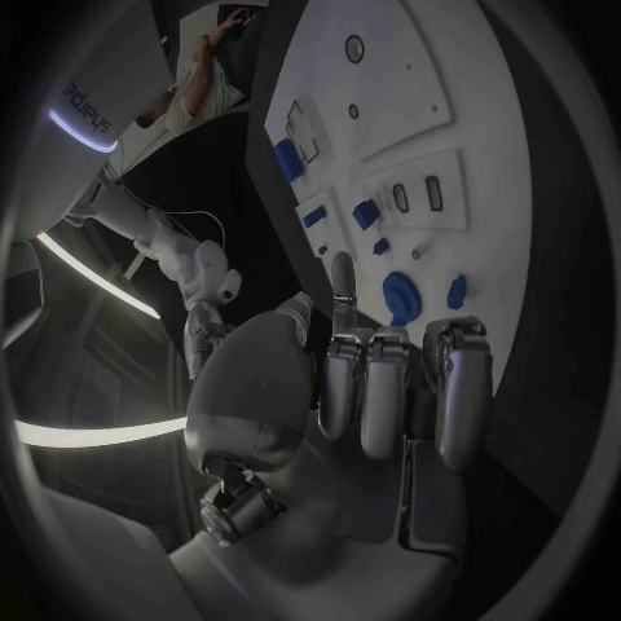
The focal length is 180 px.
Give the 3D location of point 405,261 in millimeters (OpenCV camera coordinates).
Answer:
(110, -48, 193)

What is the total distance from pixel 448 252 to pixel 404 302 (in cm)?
7.9

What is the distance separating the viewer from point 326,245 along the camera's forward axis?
0.32m

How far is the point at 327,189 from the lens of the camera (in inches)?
9.24

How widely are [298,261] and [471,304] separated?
21.17 inches

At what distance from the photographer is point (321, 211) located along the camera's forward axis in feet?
0.85

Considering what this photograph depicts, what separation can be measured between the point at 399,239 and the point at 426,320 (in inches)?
3.63

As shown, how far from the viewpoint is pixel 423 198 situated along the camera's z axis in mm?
123

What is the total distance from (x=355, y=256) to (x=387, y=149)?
0.16 metres

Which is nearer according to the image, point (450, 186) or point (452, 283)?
point (450, 186)

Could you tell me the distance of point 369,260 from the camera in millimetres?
257

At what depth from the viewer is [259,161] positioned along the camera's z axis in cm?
44.3

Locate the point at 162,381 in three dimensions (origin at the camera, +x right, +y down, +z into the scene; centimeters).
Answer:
(-223.4, 81.6, 194.5)

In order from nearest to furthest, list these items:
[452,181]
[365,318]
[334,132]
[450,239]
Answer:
[452,181], [450,239], [334,132], [365,318]

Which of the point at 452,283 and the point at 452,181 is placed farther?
the point at 452,283

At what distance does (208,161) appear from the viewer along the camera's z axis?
719 millimetres

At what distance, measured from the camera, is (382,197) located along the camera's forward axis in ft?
0.53

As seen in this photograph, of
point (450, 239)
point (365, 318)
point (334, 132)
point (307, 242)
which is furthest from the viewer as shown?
point (307, 242)

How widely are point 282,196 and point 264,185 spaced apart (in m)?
0.14

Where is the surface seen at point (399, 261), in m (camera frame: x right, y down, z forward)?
(0.106, -0.050, 0.202)

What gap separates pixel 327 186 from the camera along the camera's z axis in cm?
24.5

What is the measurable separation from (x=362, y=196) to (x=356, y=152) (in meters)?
0.04

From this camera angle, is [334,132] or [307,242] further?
[307,242]
